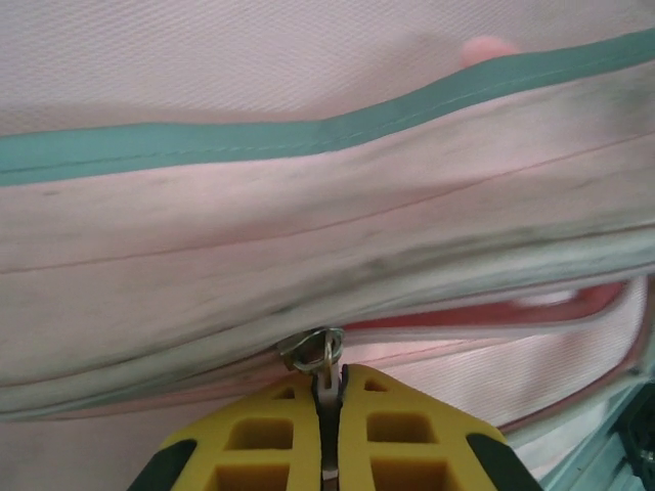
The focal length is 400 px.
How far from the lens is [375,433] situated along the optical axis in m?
0.071

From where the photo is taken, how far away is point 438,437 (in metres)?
0.062

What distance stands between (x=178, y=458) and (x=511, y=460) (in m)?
0.048

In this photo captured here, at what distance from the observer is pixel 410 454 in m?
0.058

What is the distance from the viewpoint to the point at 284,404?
74mm

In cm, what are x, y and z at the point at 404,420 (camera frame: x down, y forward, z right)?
(3.1, 7.1, 1.4)

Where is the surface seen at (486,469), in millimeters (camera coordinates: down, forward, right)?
(30, 54, 22)

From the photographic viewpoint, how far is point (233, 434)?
0.066 metres

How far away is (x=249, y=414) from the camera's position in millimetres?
71

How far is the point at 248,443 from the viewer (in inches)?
2.79

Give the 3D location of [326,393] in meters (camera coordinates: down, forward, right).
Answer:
(0.028, 0.077, 0.001)

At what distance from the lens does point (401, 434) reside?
7.2 cm

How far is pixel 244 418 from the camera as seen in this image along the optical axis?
70 mm
